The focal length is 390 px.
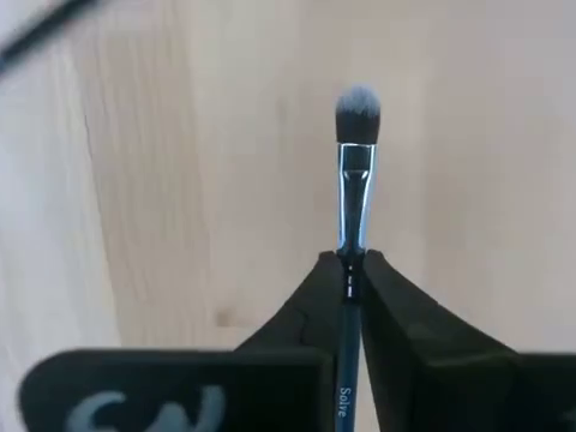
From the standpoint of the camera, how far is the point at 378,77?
15.5cm

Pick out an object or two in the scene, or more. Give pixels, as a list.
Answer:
- brush [352, 180]

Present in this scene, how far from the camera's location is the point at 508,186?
0.161 meters

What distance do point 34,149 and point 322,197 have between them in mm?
121

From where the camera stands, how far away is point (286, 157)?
0.163m

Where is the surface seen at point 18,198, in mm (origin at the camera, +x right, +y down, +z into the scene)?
(-114, -7, 171)

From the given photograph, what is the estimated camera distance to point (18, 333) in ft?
0.600

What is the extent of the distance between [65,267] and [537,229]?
20.8 cm

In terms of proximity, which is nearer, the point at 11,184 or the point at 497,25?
the point at 497,25

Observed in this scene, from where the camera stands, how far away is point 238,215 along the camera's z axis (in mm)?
168

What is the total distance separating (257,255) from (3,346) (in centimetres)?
12.5

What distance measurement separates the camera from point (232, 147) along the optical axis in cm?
16.3

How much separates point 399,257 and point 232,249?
0.073 metres

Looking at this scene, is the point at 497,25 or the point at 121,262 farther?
the point at 121,262

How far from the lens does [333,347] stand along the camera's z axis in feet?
0.205

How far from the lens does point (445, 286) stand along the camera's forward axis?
0.561ft

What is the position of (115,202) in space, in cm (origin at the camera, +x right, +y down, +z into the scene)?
(-7.2, -0.6, 16.9)

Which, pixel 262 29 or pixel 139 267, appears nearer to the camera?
pixel 262 29
